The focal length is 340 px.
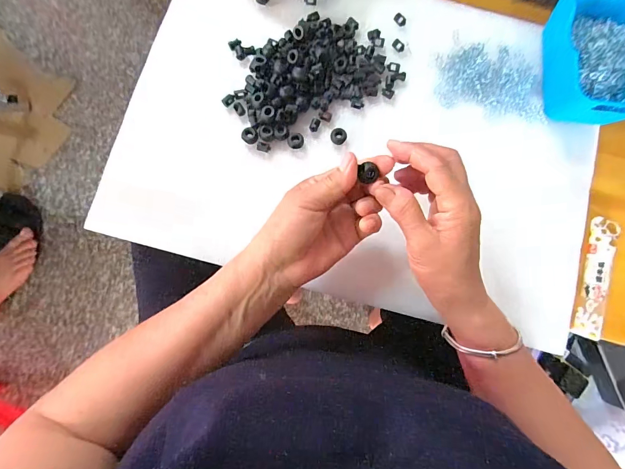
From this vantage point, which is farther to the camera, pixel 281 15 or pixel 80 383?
pixel 281 15

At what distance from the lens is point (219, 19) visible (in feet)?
1.299

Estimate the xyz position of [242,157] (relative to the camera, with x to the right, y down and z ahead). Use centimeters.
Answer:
(-7.7, -8.6, 38.7)

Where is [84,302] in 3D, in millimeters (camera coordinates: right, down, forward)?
(-575, 173, 895)

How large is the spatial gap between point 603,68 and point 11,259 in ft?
3.925

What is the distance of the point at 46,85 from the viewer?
3.262 feet

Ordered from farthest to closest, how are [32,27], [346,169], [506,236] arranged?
[32,27], [506,236], [346,169]

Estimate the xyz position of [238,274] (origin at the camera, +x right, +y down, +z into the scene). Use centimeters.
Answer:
(-5.9, 3.3, 28.3)

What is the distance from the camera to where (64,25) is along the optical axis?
100.5 cm

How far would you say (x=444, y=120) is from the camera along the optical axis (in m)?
0.391

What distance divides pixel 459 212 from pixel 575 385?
0.559 metres

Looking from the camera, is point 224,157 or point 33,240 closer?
point 224,157

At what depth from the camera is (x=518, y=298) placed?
1.209ft

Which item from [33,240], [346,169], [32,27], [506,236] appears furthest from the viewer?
[32,27]

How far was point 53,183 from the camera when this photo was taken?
951mm

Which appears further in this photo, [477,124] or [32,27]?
[32,27]

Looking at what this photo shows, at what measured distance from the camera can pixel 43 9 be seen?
3.369 ft

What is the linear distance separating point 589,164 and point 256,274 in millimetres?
392

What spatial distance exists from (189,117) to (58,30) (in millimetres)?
947

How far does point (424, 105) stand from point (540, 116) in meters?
0.134

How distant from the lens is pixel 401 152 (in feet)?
0.879

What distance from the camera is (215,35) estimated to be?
39.3 cm

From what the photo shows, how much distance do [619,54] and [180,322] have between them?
507 mm
